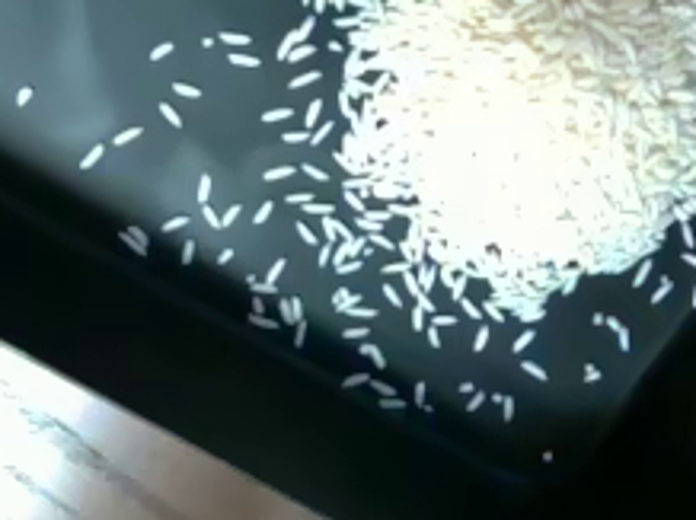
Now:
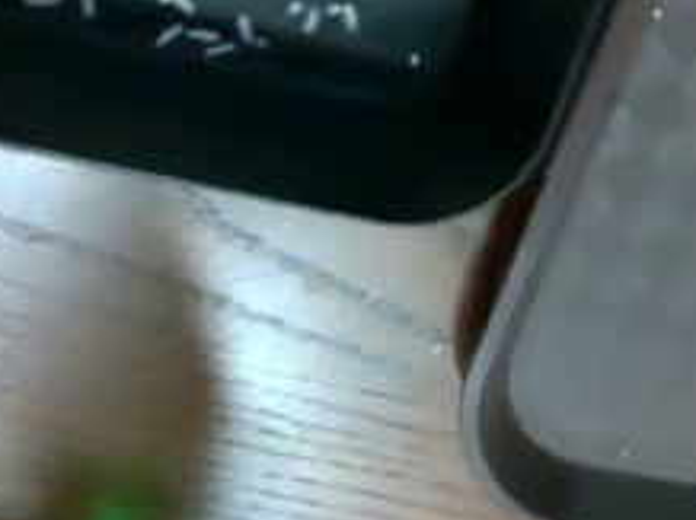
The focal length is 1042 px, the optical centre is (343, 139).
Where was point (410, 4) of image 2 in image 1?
[560, 411]
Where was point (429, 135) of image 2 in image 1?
out of view
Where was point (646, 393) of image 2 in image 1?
out of view
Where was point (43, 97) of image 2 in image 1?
[253, 416]
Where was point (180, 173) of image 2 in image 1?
out of view
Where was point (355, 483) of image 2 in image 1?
out of view
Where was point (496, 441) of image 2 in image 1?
out of view
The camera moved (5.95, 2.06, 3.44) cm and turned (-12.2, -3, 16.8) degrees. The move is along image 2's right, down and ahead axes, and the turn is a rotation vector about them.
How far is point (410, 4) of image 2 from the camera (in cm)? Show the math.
Same point in image 1: (560, 411)
Lens distortion: small
With the camera's turn undone = (560, 411) rotated by (12.2, 3, -16.8) degrees = (648, 108)
Parallax in x = 648 - 410 = 238 px
Pixels from centre = 648 - 343 = 305 px
Depth = (focal length * move right - pixels from centre * move ahead) / parallax = (1042 * 5.95 - 305 * 3.44) / 238 = (6199.9 - 1049.2) / 238 = 5150.7 / 238 = 21.6 cm
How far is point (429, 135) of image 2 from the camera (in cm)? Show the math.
Same point in image 1: out of view, so can't triangulate
Estimated depth ≈ 21.3 cm
